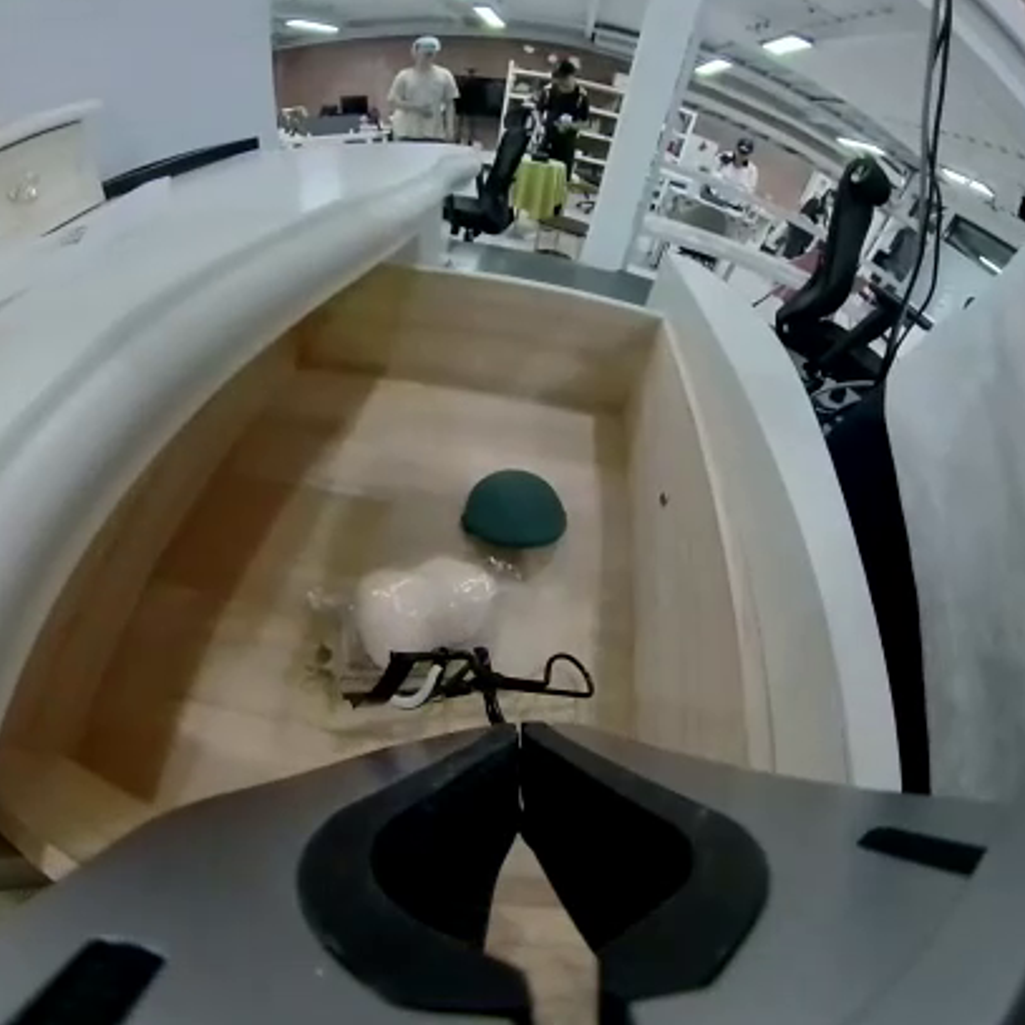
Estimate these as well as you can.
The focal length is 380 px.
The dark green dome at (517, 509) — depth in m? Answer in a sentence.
The camera depth at the dark green dome at (517, 509) is 0.207 m.
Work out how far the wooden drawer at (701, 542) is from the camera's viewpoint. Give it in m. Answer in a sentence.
From the lens, the wooden drawer at (701, 542) is about 0.142 m away.
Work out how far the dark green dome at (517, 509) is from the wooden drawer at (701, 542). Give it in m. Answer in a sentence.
The dark green dome at (517, 509) and the wooden drawer at (701, 542) are 0.099 m apart.
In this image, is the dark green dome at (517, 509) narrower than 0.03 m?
No
